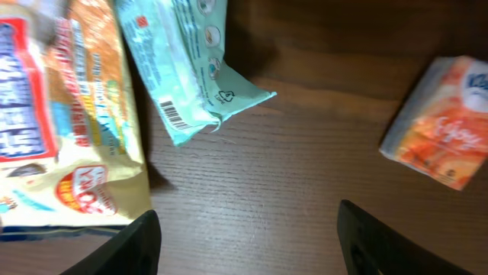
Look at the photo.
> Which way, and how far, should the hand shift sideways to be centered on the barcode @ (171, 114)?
Looks like 4.4 centimeters to the left.
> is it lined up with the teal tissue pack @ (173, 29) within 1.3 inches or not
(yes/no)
No
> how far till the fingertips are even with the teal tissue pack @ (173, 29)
About 7.9 centimeters, forward only.
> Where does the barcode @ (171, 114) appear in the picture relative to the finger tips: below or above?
In the picture, the barcode @ (171, 114) is above the finger tips.
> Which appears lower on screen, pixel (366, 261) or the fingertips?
In the picture, pixel (366, 261) appears lower than the fingertips.
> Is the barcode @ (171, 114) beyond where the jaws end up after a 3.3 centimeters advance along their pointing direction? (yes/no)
Yes
